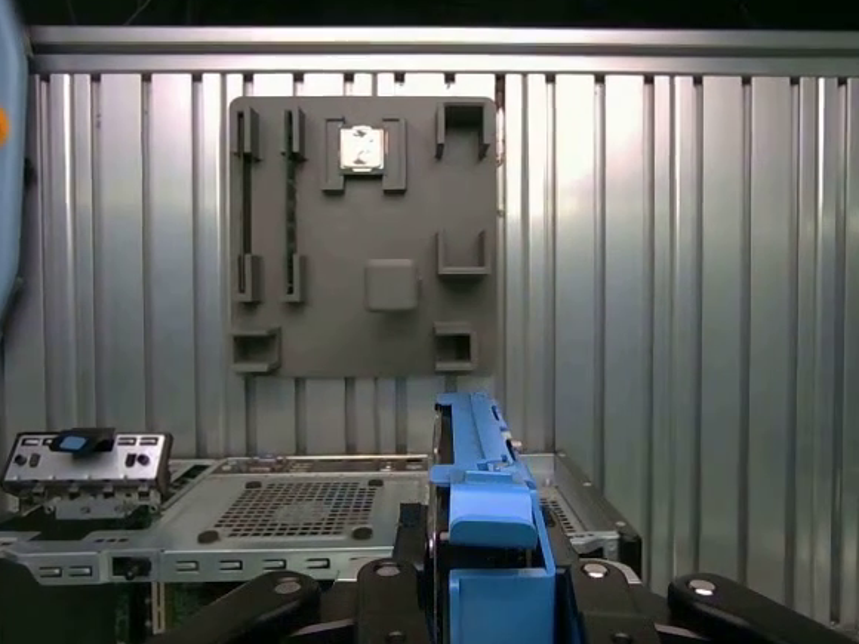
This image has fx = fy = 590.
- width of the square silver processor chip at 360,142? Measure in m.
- Something like 0.033 m.
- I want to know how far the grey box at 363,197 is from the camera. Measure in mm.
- The camera is 451 mm from the grey box at 363,197.
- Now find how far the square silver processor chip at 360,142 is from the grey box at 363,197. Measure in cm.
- Best guess: 4.1 cm.
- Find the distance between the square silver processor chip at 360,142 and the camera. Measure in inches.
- Depth: 17.3 in.
